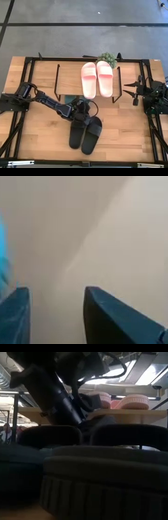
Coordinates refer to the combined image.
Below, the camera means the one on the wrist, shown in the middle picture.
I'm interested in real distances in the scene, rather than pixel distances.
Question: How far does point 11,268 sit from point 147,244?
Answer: 57 millimetres.

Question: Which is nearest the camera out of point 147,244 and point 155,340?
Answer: Point 155,340.

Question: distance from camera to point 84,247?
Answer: 141 millimetres.

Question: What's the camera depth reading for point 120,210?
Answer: 149 millimetres.

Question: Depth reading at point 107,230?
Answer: 145 millimetres.

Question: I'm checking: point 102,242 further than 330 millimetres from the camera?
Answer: No.

